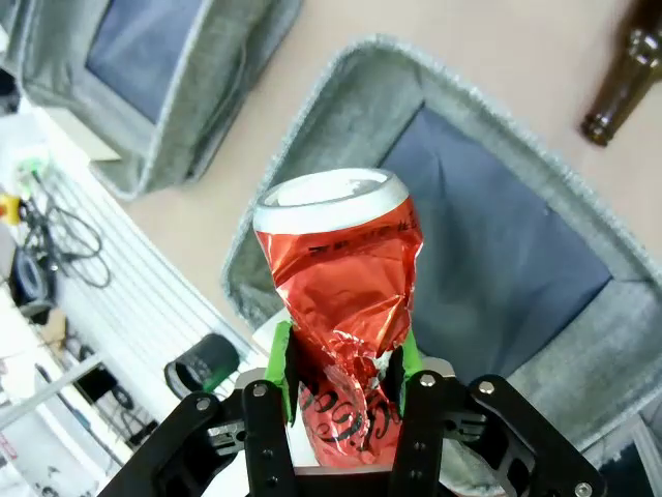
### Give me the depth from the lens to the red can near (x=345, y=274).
0.12m

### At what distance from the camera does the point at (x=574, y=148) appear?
0.24m

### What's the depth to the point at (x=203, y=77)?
0.24m

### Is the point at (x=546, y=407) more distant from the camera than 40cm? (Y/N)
N

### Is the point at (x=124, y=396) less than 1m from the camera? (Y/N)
Y

